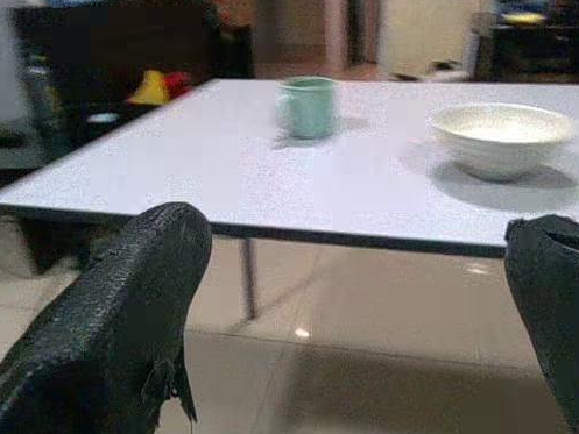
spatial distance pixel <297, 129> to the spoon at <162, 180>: no spoon in view
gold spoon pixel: gold spoon not visible
